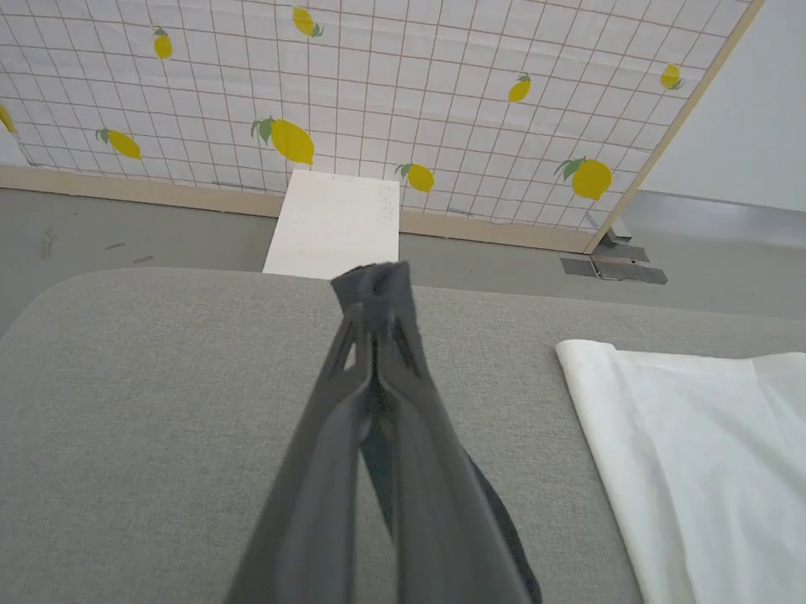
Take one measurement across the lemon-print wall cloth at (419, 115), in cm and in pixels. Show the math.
Real size ≈ 126.8 cm
Endpoints: (11, 115), (676, 115)
Size in the image = 676 − 11 = 665 px
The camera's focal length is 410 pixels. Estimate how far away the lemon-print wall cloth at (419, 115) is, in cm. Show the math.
Distance from the camera = focal length × real size ÷ size in the image = 410 × 126.8 ÷ 665 = 78.2 cm
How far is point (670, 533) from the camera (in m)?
0.266
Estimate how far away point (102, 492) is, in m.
0.267
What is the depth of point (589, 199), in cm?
86.2
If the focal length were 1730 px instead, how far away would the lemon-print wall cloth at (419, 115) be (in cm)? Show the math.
Distance from the camera = focal length × real size ÷ size in the image = 1730 × 126.8 ÷ 665 = 329.9 cm
